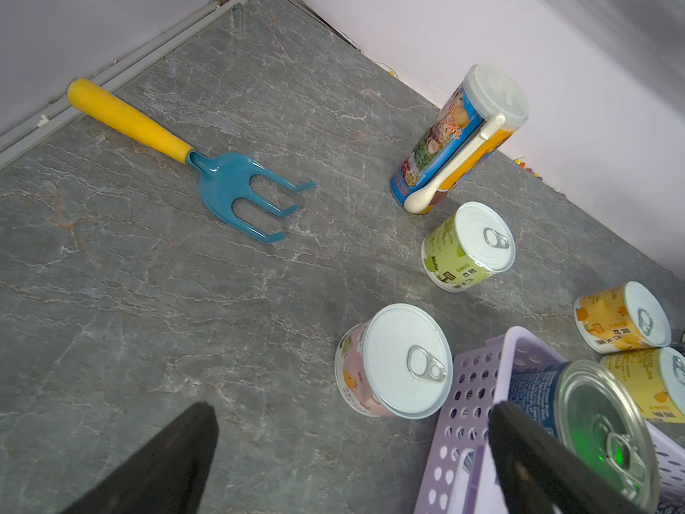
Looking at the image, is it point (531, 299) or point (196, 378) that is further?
point (531, 299)

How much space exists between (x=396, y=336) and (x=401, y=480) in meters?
0.117

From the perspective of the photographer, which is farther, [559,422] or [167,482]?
[559,422]

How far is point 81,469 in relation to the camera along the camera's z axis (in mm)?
179

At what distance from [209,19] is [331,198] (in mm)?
279

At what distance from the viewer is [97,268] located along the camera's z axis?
8.68 inches

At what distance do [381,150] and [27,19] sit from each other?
1.157 feet

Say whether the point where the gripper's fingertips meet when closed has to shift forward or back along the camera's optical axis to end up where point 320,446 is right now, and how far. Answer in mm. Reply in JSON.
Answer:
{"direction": "forward", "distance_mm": 131}

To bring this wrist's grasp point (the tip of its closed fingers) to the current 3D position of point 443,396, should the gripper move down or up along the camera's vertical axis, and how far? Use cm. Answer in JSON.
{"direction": "down", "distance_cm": 4.6}

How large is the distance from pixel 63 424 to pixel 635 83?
0.693 m

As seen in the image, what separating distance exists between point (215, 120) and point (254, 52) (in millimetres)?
125

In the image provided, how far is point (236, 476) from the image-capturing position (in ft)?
0.665

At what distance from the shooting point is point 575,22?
1.204ft

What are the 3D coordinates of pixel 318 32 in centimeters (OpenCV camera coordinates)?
(-3.6, -31.6, 43.0)

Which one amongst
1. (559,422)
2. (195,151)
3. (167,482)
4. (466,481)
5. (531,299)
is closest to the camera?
(167,482)

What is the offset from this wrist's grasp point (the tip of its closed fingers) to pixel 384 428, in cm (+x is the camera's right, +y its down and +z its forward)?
(3.4, 8.8, 15.2)

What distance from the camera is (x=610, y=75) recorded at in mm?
391

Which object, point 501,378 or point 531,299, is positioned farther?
point 531,299

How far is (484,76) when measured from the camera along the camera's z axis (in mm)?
246

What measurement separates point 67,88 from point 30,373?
28.0cm

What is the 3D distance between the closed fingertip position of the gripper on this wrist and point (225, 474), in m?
0.161

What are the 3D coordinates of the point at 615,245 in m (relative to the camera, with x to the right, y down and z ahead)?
(0.482, -0.020, 0.500)

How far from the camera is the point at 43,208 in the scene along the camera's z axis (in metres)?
0.223

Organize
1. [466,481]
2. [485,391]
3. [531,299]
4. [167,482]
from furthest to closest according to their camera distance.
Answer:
[531,299]
[485,391]
[466,481]
[167,482]

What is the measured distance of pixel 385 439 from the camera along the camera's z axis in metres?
0.245

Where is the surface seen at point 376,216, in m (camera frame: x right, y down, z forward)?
(0.041, -0.045, 0.335)

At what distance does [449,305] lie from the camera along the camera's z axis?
1.057ft
